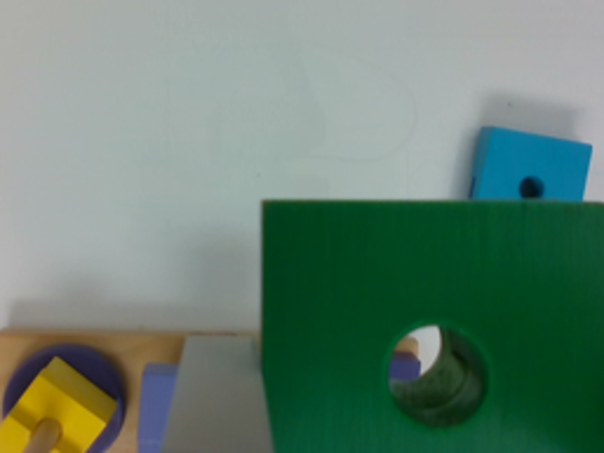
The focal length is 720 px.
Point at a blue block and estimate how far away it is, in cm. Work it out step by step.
Location: (518, 165)
Opposite edges: (474, 161), (586, 177)
Size in pixels = sqrt((586 - 474)^2 + (177 - 161)^2) = 113 px
True size: about 7.1 cm
Distance = focal length * true size / size in pixels = 720 * 7.1 / 113 = 45.2 cm
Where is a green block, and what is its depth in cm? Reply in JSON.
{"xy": [541, 374], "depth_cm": 3.3}
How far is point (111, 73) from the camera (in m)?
0.485
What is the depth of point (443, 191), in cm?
49.4
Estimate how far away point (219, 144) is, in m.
0.490
